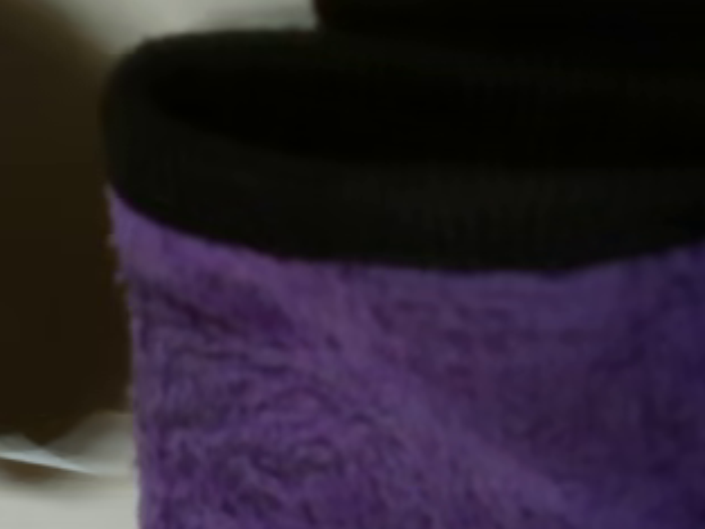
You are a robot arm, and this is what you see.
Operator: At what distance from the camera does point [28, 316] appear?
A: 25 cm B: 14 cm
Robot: B
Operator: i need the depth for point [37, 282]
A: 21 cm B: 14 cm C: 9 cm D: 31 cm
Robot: B
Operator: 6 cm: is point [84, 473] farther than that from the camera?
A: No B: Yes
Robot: B
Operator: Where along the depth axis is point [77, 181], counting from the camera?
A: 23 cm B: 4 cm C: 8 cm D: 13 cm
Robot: D
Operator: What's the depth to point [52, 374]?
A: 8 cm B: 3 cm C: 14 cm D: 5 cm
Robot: C
